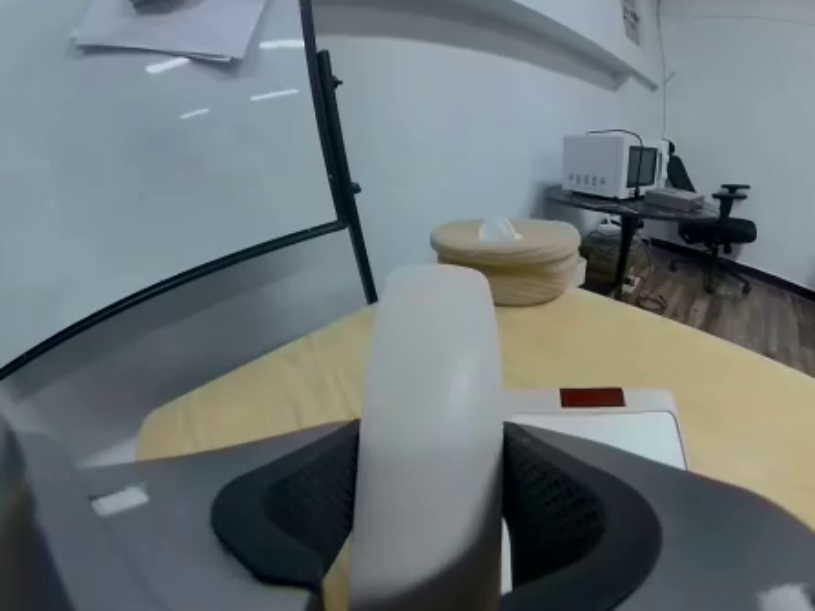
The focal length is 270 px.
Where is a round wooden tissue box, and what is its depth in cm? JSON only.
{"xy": [531, 270], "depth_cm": 32.9}
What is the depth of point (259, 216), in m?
0.41
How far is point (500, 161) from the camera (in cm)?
108.5
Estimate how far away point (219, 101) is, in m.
0.31
